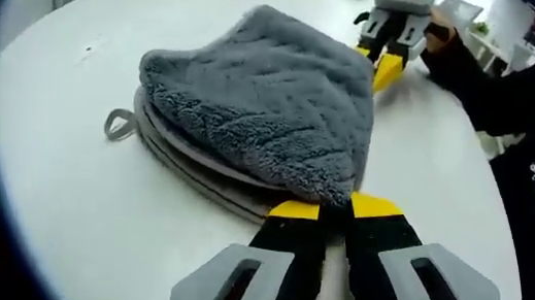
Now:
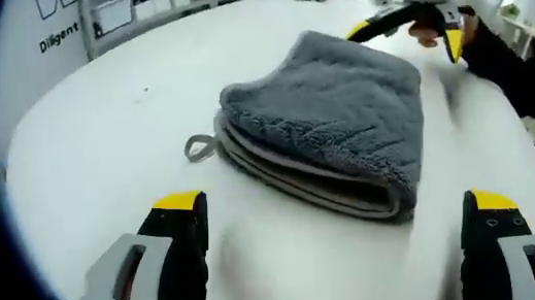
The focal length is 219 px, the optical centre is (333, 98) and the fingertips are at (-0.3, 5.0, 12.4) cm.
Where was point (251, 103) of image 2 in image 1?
[173, 77]
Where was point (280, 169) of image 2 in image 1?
[195, 166]
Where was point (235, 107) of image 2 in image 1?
[151, 79]
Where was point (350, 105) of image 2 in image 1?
[290, 97]
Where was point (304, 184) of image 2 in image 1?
[222, 188]
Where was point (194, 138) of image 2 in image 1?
[116, 112]
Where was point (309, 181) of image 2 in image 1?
[228, 186]
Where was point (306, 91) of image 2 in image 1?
[243, 72]
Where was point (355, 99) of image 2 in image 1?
[297, 91]
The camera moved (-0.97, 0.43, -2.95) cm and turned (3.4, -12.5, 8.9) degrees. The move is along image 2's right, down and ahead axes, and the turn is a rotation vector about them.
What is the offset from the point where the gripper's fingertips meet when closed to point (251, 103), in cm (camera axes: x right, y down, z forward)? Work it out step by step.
Match in image 1: (173, 77)
Lens distortion: too large to triangulate
Estimated depth ≈ 15.3 cm
Right of the camera ≈ -6.0 cm
Down from the camera ≈ 0.4 cm
From the fingertips = (right, down, depth) - fingertips = (-6.0, 0.4, 15.3) - (-0.3, 5.0, 12.4) = (-5.7, -4.6, 2.9) cm
Between the fingers? no
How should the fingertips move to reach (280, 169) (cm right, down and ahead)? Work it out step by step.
Match in image 1: (195, 166)
Lens distortion: too large to triangulate
Estimated depth ≈ 15.1 cm
Right of the camera ≈ -3.8 cm
Down from the camera ≈ 5.2 cm
From the fingertips = (right, down, depth) - fingertips = (-3.8, 5.2, 15.1) - (-0.3, 5.0, 12.4) = (-3.5, 0.2, 2.7) cm
Between the fingers? no
